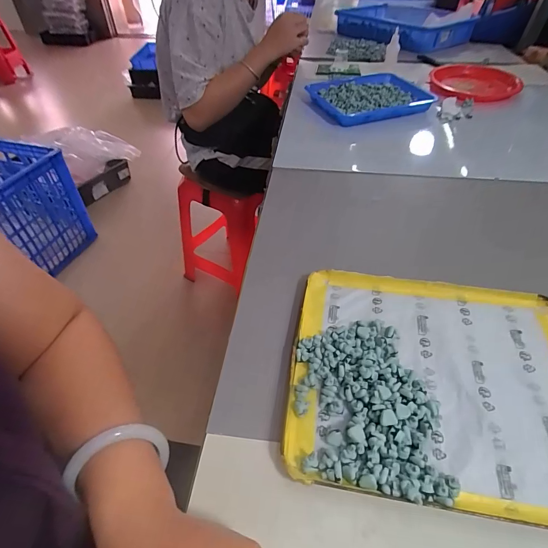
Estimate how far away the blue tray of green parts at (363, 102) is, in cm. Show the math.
Edge pixels: (305, 87), (435, 100)
Physical size ≈ 26.7 cm
Size in the image = √((435 − 305)² + (100 − 87)²) = 131 px
Focal length ≈ 350 px
Depth = focal length × physical size ÷ size in the image = 350 × 26.7 ÷ 131 = 71.3 cm
